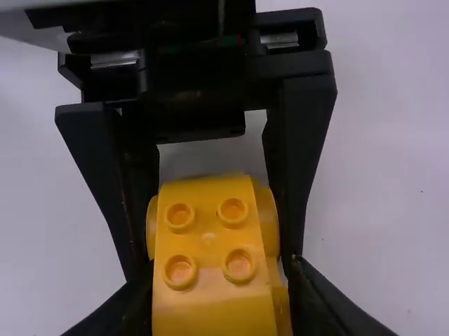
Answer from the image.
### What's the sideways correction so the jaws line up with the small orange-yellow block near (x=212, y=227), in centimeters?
left 0.5 cm

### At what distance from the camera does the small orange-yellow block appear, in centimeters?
8.6 cm

